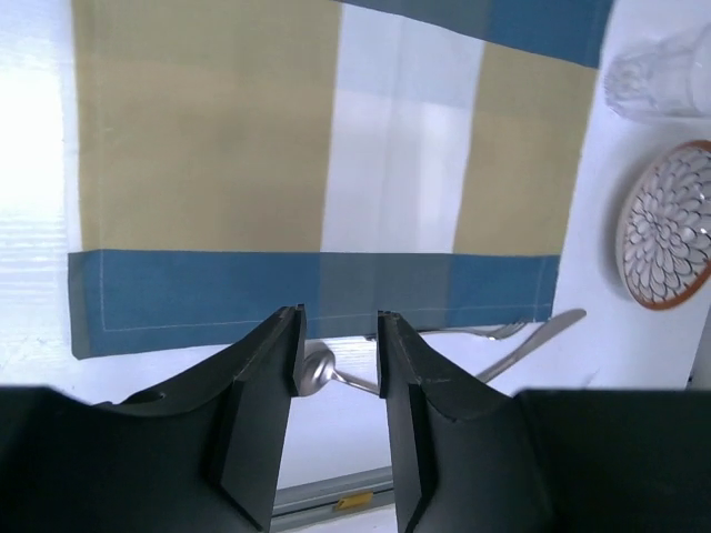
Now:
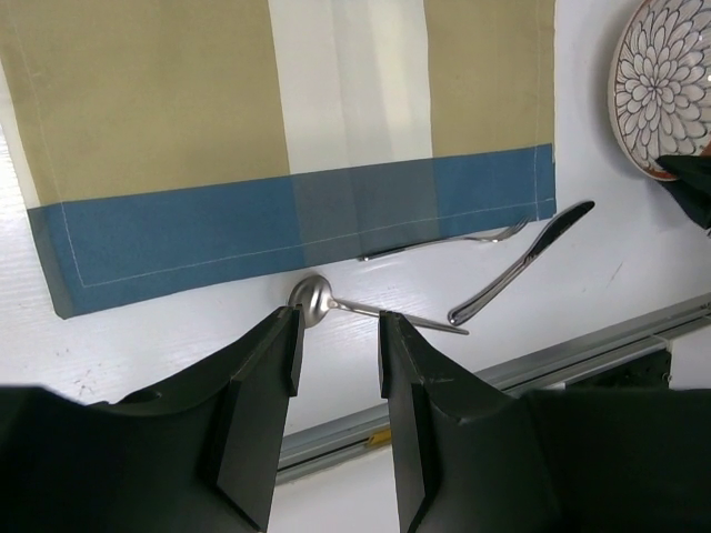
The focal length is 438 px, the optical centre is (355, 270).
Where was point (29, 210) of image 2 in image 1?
[70, 254]
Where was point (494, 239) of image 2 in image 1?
[492, 335]
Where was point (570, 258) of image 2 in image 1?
[555, 359]
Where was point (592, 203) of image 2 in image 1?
[584, 312]
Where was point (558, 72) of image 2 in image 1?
[576, 193]
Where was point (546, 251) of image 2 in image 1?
[536, 350]
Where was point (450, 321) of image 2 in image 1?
hidden
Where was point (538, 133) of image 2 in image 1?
[548, 245]
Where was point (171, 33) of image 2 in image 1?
[240, 110]
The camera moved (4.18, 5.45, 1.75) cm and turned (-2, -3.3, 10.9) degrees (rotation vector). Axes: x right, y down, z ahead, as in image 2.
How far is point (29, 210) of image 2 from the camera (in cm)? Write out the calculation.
Match in image 1: (70, 254)
Lens distortion: small
Corrected for the turn = (70, 254) rotated by (2, 3.3, -10.9) degrees = (105, 290)
Parallax in y = 290 - 210 = 80 px
Pixels from centre = 290 - 270 = 20 px
Depth = (focal length * move down - pixels from centre * move ahead) / parallax = (438 * 5.45 - 20 * 1.75) / 80 = (2387.1 - 35) / 80 = 2352.1 / 80 = 29.4 cm
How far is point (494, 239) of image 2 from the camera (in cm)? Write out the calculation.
Match in image 1: (492, 335)
Lens distortion: small
Corrected for the turn = (492, 335) rotated by (2, 3.3, -10.9) degrees = (528, 291)
Parallax in y = 291 - 239 = 52 px
Pixels from centre = 291 - 270 = 21 px
Depth = (focal length * move down - pixels from centre * move ahead) / parallax = (438 * 5.45 - 21 * 1.75) / 52 = (2387.1 - 36.75) / 52 = 2350.35 / 52 = 45.2 cm
